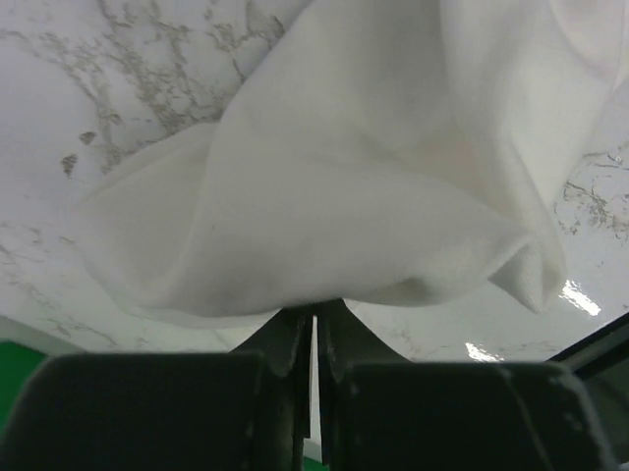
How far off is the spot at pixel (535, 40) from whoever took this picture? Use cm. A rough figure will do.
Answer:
~13 cm.
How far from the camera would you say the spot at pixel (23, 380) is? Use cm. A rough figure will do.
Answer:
~25 cm.
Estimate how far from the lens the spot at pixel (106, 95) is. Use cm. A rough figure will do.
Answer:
~17 cm.
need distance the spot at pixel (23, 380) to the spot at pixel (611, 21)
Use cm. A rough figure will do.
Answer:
~37 cm.
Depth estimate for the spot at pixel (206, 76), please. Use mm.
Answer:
~166 mm.
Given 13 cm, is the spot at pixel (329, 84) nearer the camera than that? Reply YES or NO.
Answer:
NO.
